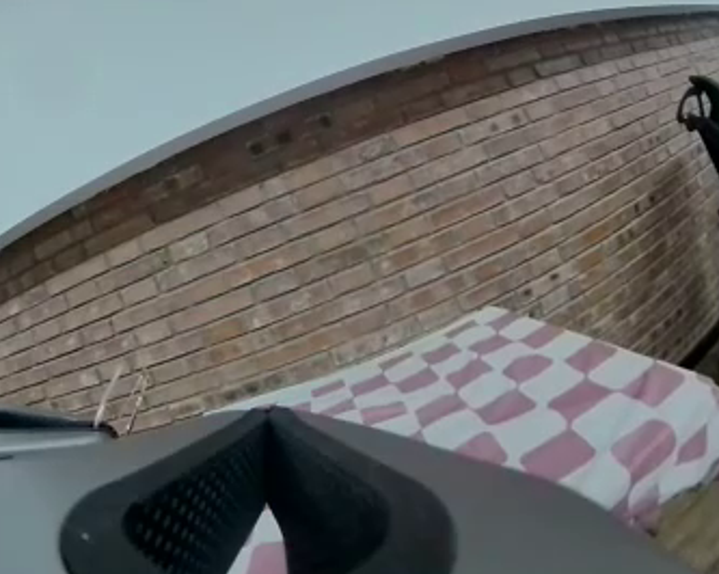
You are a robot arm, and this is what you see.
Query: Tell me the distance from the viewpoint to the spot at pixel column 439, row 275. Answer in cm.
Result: about 87.7 centimetres
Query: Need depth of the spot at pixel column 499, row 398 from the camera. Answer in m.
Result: about 0.532 metres
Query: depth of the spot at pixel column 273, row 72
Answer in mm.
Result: about 615 millimetres
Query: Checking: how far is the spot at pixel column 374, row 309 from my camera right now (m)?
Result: about 0.857 metres
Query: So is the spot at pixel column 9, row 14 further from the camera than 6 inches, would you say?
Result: yes
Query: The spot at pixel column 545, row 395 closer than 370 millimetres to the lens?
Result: no
